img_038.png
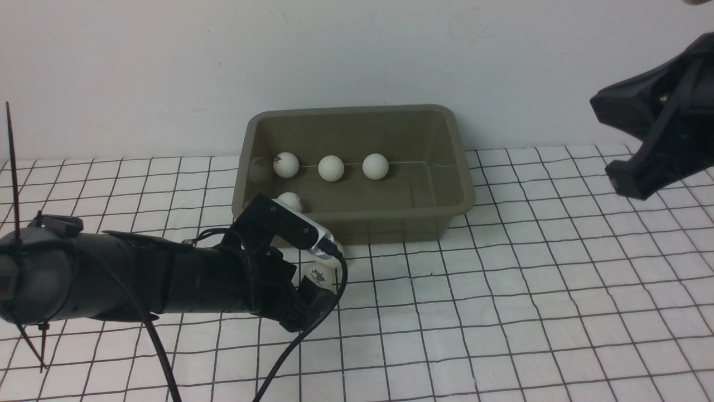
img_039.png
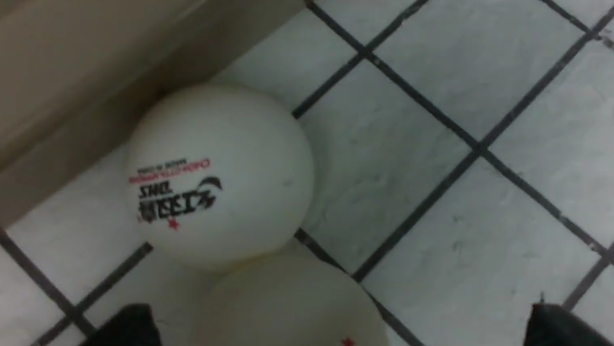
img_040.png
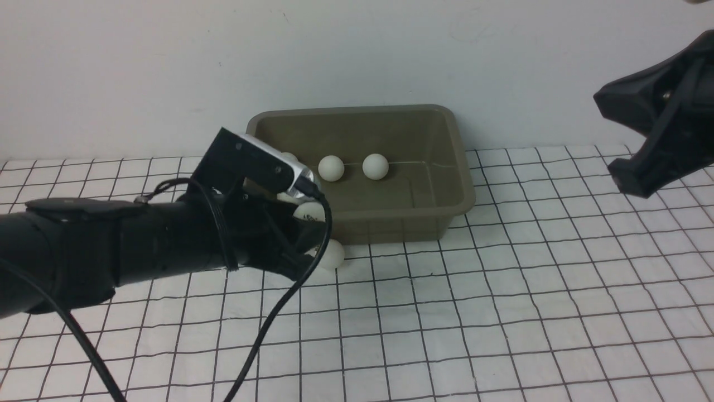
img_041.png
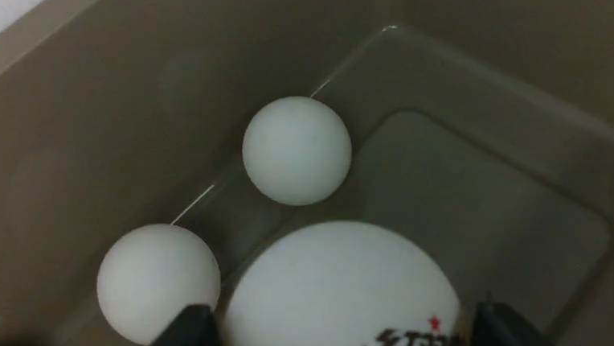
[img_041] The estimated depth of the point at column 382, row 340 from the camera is 10.3 cm.
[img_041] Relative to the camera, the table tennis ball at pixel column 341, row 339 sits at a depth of 10.3 cm.
